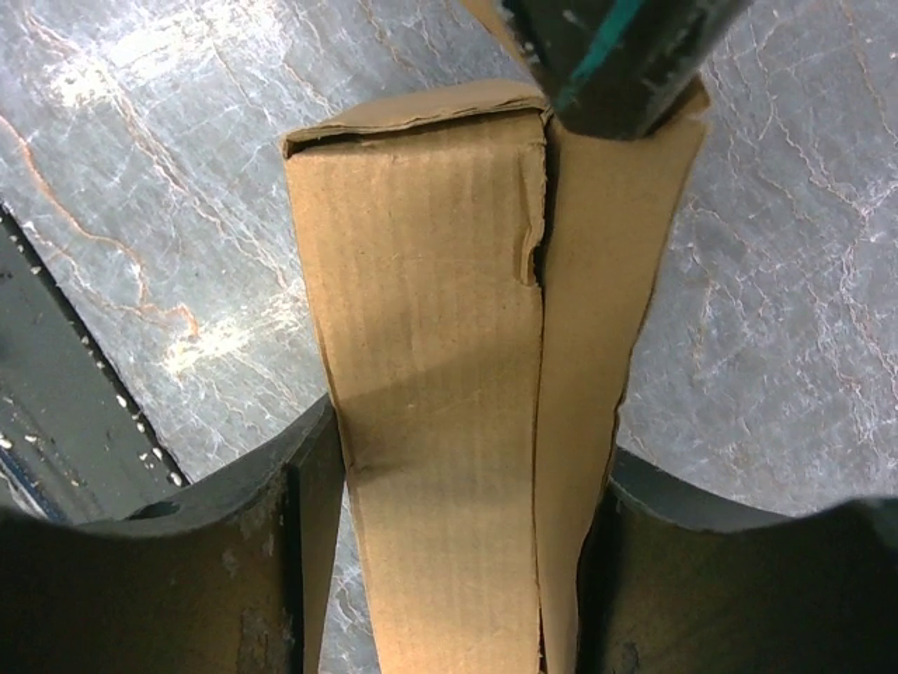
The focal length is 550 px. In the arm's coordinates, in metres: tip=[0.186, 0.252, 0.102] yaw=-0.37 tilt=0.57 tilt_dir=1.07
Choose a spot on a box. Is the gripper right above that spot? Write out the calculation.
Box: at (479, 333)
Spot straight below the gripper: (438, 405)
Gap right in the picture ≈ 0.007 m
Gap up in the picture ≈ 0.029 m
Picture right, in the arm's axes = (cos(yaw), sin(yaw)) = (cos(-0.37), sin(-0.37)) = (0.932, -0.362)
Picture up, in the arm's axes = (-sin(yaw), cos(yaw)) = (0.362, 0.932)
Move = gap right × picture right + gap up × picture up = 0.007 × (0.932, -0.362) + 0.029 × (0.362, 0.932) = (0.017, 0.024) m
Target = tip + move = (0.186, 0.252) + (0.017, 0.024) = (0.203, 0.276) m
Length of the move = √(0.017² + 0.024²) = 0.029 m
Lined up (within 0.02 m)? 0.029 ≥ 0.02, so no
